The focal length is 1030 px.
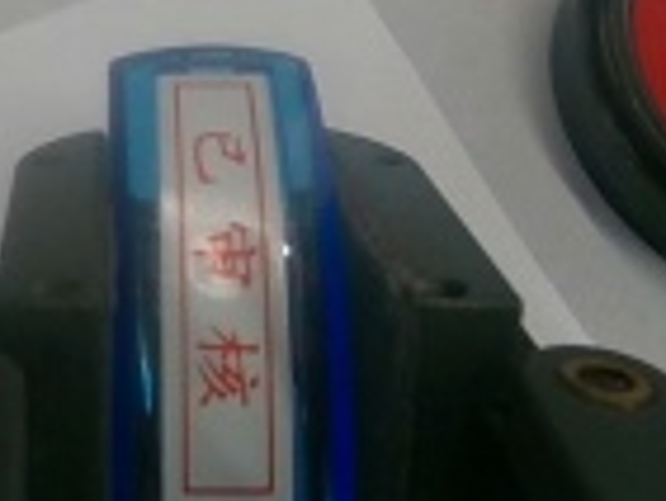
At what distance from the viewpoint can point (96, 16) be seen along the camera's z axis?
0.494 feet

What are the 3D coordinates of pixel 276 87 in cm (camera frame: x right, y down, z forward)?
(-0.5, -1.5, 9.3)

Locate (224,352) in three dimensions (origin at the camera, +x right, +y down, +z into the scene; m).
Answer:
(-0.009, 0.008, 0.083)

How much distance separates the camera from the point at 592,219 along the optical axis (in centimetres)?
15.8

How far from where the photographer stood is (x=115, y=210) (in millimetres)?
87

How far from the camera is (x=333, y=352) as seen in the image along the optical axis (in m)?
0.087

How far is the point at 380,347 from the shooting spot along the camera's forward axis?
3.15 inches

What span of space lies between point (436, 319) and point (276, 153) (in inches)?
0.89

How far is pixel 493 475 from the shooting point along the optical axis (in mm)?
78

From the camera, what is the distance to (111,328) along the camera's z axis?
0.245 ft

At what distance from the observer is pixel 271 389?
83 millimetres

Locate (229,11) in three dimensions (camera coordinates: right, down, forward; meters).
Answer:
(-0.016, -0.037, 0.156)

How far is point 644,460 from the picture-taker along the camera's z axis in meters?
0.068

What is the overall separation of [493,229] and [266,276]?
7.4 cm
